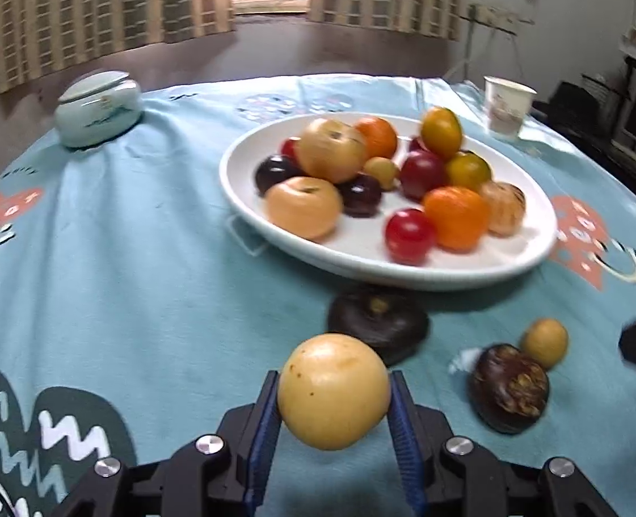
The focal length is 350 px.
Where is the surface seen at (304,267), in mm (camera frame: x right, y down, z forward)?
(-8, 5, 209)

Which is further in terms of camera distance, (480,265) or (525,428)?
(480,265)

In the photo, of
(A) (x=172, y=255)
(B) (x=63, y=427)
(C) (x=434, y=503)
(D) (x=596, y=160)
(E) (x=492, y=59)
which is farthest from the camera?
(E) (x=492, y=59)

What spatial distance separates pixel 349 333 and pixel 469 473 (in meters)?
0.096

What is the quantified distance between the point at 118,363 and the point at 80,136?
0.384 metres

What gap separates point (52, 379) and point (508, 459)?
229 mm

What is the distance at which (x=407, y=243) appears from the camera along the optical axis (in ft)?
0.628

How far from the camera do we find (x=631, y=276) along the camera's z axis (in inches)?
8.42

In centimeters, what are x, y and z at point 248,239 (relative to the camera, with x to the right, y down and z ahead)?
(-4.6, -1.3, 22.8)

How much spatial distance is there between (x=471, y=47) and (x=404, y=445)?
4.291 feet

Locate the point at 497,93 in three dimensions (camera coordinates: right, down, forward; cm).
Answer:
(23.8, -23.0, 39.0)

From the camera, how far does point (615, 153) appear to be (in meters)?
0.773

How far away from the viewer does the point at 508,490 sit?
0.058 meters

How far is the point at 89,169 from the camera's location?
12.77 inches

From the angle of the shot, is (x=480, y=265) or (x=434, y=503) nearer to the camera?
(x=434, y=503)

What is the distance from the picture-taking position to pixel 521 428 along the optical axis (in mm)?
121

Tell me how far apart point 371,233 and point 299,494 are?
0.536 feet

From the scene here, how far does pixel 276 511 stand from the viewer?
106 millimetres

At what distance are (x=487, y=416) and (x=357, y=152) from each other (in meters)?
0.169

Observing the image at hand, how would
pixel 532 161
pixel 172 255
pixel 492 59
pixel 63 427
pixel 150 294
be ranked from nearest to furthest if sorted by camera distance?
pixel 63 427
pixel 150 294
pixel 172 255
pixel 532 161
pixel 492 59

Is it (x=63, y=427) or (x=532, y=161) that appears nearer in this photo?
(x=63, y=427)

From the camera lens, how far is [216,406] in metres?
0.141

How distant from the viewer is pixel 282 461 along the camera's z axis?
123 mm
